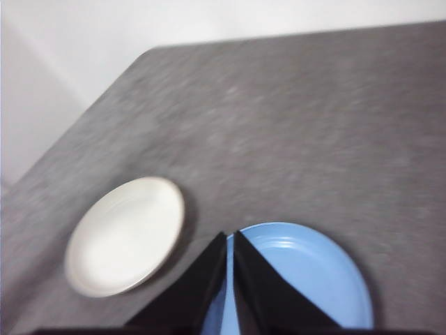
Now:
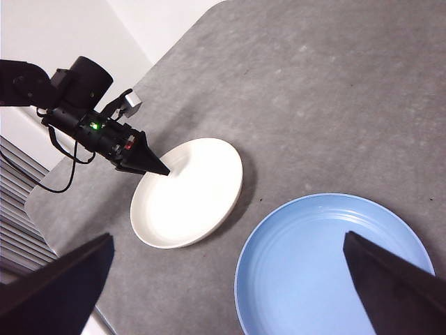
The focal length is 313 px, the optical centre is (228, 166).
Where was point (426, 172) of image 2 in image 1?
[346, 194]
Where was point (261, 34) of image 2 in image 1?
[193, 77]
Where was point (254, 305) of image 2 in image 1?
out of view
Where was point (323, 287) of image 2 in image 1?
hidden
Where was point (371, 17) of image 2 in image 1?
[288, 62]
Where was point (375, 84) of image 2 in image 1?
[297, 119]
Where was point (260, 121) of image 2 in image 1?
[198, 159]
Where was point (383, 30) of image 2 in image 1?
[299, 73]
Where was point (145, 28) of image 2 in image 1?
[75, 73]
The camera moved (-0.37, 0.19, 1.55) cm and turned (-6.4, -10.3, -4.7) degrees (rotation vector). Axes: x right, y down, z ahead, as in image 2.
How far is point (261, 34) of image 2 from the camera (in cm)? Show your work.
Same point in image 1: (193, 77)
Lens distortion: small
With the camera's turn undone = (193, 77) rotated by (6.4, 10.3, 4.7) degrees = (258, 38)
Shift in y = 38 - 34 = 4 px, too small to triangulate
Estimated depth ≈ 71.7 cm
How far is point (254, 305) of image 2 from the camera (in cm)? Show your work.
Same point in image 1: out of view, so can't triangulate
Estimated depth ≈ 34.7 cm
